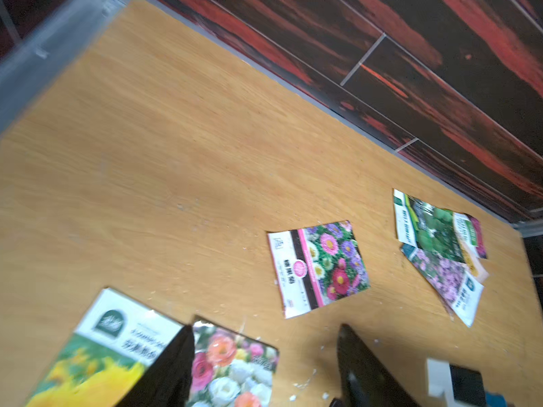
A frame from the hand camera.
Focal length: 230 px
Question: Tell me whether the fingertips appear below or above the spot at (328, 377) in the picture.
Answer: above

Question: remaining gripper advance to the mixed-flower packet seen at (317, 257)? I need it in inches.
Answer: 9.2 inches

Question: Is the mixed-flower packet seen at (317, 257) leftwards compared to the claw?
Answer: no

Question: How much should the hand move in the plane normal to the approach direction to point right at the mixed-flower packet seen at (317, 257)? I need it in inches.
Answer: right: 3.6 inches / down: 5.9 inches

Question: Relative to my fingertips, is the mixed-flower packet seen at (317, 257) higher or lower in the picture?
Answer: higher

